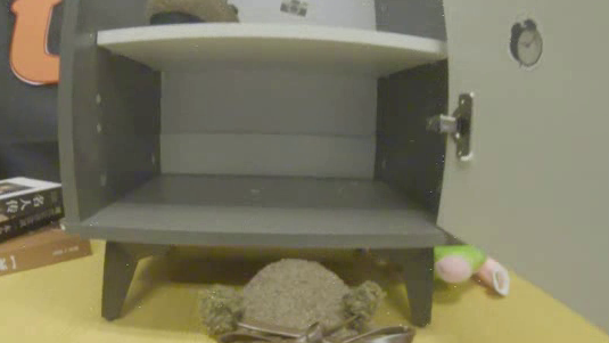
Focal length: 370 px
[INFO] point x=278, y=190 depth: 47.3 cm
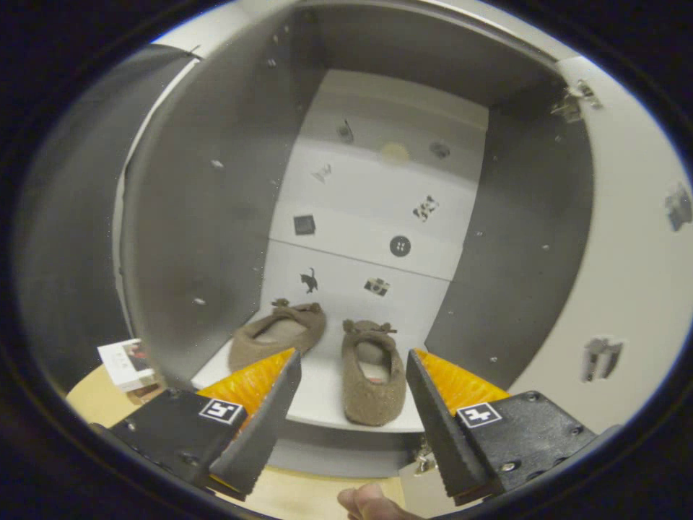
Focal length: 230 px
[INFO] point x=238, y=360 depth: 20.6 cm
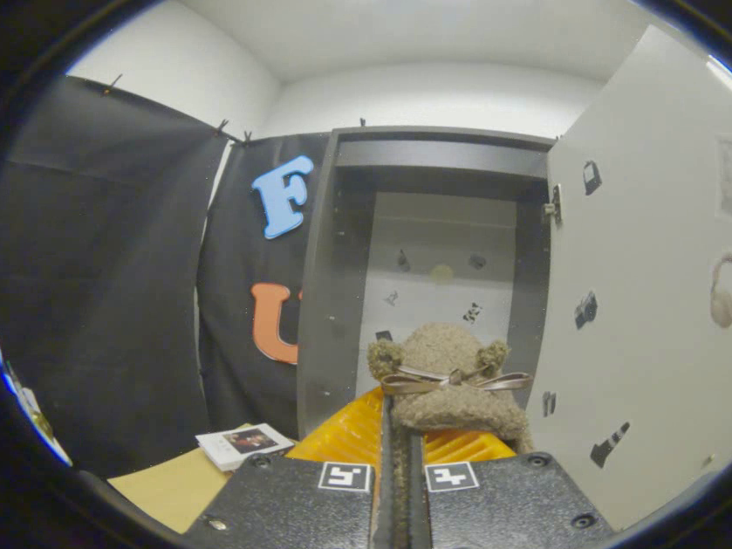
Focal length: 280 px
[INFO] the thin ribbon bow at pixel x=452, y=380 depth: 11.3 cm
